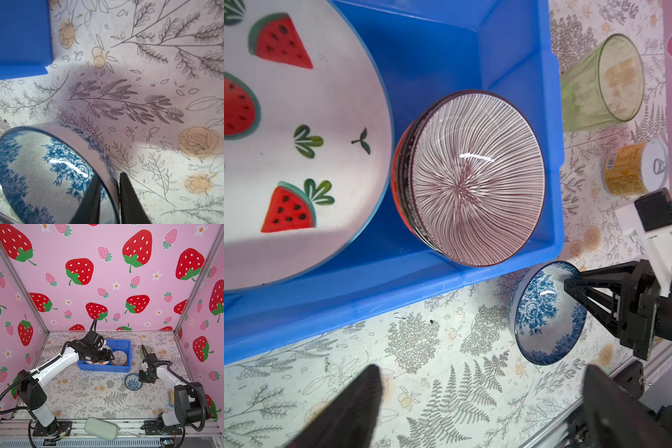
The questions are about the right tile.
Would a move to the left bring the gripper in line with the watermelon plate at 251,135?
yes

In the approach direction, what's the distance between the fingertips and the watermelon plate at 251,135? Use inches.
4.8 in

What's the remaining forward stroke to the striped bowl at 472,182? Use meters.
0.145 m

